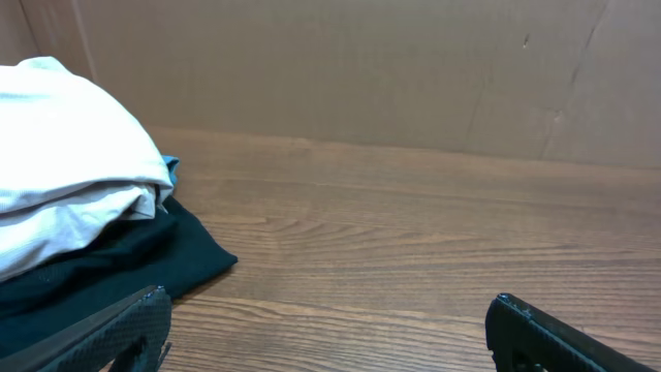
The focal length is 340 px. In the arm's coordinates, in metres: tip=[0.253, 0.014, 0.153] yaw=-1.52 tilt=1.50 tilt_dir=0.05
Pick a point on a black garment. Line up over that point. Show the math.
Black garment: pixel (161, 251)
Going straight down, the gripper lands: below the image
Gap right in the image: about -0.138 m
Gap up in the image: about 0.157 m
Image right, in the arm's axes = (cos(yaw), sin(yaw)) = (cos(-1.52), sin(-1.52)) = (0.051, -0.999)
Image up, in the arm's axes = (-sin(yaw), cos(yaw)) = (0.999, 0.051)
Move = gap right * image right + gap up * image up = -0.138 * (0.051, -0.999) + 0.157 * (0.999, 0.051) = (0.150, 0.146) m
New position = tip + move = (0.253, 0.014) + (0.150, 0.146) = (0.403, 0.160) m
Length of the move = sqrt(0.150^2 + 0.146^2) = 0.209 m
Lined up before the move (within 0.02 m)? 0.209 >= 0.02, so no
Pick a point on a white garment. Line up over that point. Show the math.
White garment: pixel (84, 169)
Going straight down, the gripper lands: below the image
Gap right in the image: about -0.176 m
Gap up in the image: about 0.148 m
Image right, in the arm's axes = (cos(yaw), sin(yaw)) = (cos(-1.52), sin(-1.52)) = (0.051, -0.999)
Image up, in the arm's axes = (-sin(yaw), cos(yaw)) = (0.999, 0.051)
Move = gap right * image right + gap up * image up = -0.176 * (0.051, -0.999) + 0.148 * (0.999, 0.051) = (0.139, 0.183) m
New position = tip + move = (0.253, 0.014) + (0.139, 0.183) = (0.392, 0.197) m
Length of the move = sqrt(0.139^2 + 0.183^2) = 0.230 m
Lined up before the move (within 0.02 m)? 0.230 >= 0.02, so no
